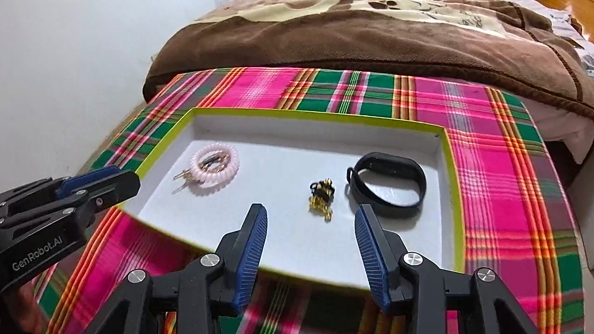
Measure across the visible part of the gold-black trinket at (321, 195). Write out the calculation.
Physical size ≈ 2.8 cm
Edge pixels: (320, 215), (322, 180)
Size in the image = √((322 - 320)² + (215 - 180)²) = 35 px
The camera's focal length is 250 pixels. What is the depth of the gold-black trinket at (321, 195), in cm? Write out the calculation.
Distance = focal length · physical size / size in the image = 250 · 2.8 / 35 = 20.0 cm
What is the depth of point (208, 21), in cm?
79.5
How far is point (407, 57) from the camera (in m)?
0.579
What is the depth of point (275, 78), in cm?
36.9
